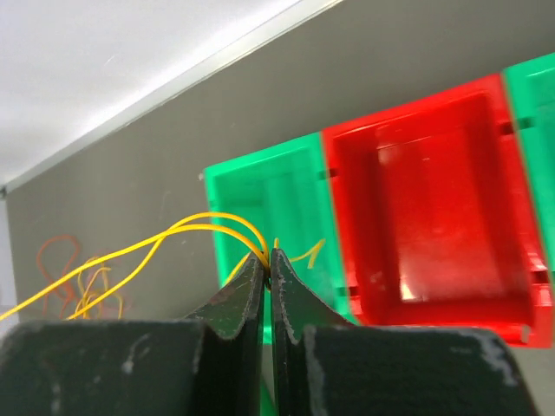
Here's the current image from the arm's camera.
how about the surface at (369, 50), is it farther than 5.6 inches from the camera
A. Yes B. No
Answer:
A
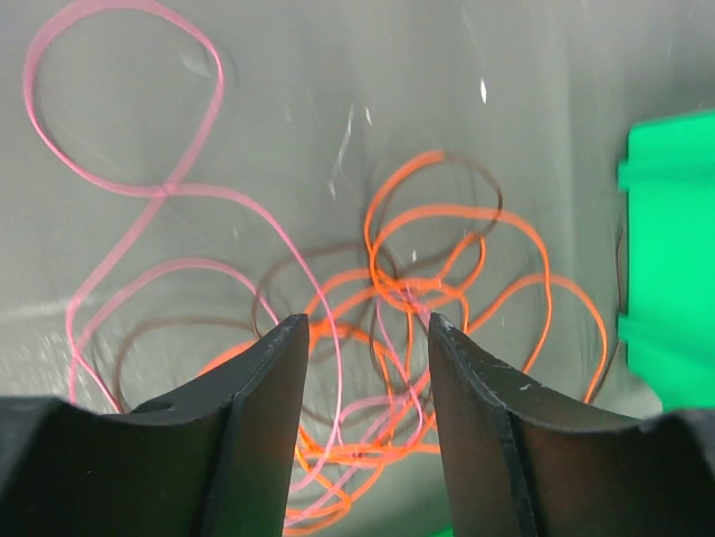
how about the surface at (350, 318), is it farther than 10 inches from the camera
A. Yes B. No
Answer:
B
